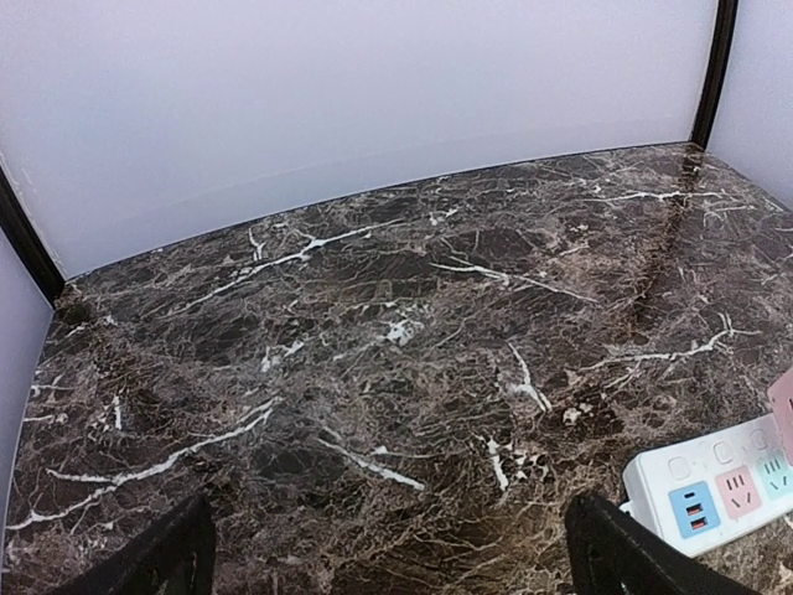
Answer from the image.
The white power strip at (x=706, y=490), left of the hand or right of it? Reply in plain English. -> The lateral correction needed for the white power strip at (x=706, y=490) is to the right.
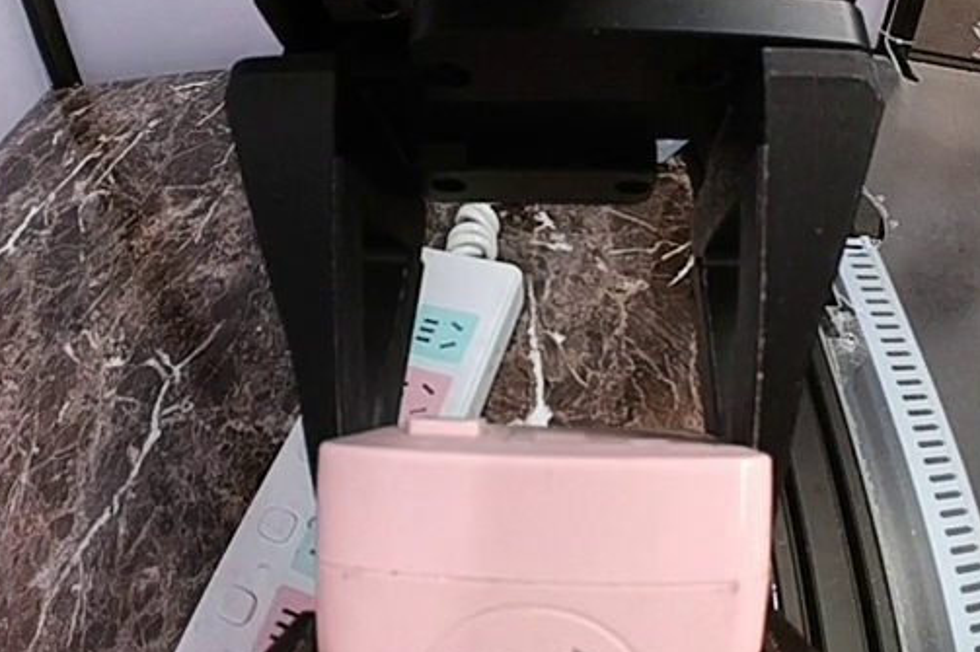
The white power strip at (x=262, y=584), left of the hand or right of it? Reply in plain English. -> The lateral correction needed for the white power strip at (x=262, y=584) is to the left.
